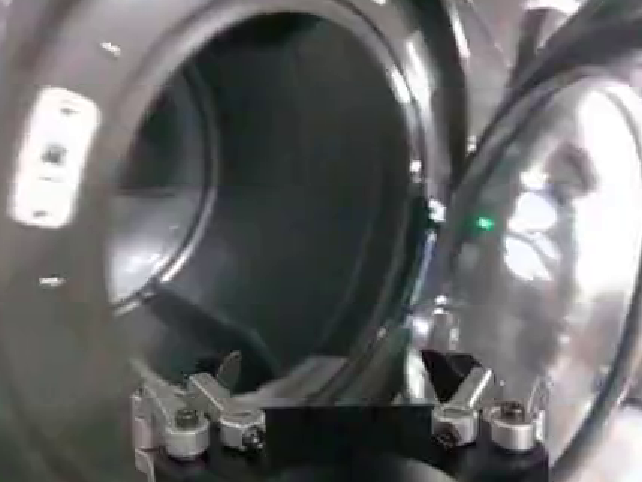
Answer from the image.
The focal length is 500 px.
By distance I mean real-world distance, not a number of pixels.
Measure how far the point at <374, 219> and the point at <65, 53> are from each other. They're about 46.2 cm apart.
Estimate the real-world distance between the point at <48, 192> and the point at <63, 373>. Around 12.4 cm.
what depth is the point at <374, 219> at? 68.6 cm or so.
